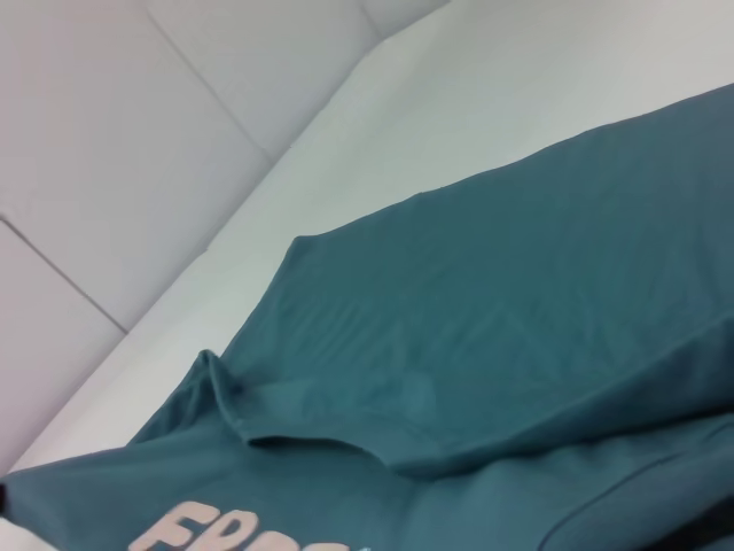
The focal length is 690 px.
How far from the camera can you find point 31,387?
0.909 m

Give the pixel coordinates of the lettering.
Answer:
(219,534)

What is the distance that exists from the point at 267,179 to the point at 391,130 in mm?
310

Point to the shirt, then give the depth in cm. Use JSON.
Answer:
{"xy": [516, 311], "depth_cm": 42.7}

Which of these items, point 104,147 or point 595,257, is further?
point 104,147

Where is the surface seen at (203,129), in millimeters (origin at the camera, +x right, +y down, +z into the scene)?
(-272, -240, 1116)

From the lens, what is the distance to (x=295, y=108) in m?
1.245

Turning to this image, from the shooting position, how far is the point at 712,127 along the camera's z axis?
441mm

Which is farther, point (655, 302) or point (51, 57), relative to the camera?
point (51, 57)

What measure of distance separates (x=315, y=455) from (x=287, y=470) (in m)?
0.022

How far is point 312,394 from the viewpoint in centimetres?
50.6

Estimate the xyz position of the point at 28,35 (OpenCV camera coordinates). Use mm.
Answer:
(-464, -328, 941)

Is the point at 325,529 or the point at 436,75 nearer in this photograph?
the point at 325,529

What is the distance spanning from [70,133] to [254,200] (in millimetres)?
272

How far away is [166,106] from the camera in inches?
42.29

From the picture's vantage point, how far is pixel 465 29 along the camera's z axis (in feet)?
3.376

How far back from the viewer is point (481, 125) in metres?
0.705

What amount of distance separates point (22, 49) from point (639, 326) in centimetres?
90.0

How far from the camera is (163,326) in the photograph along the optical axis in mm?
907
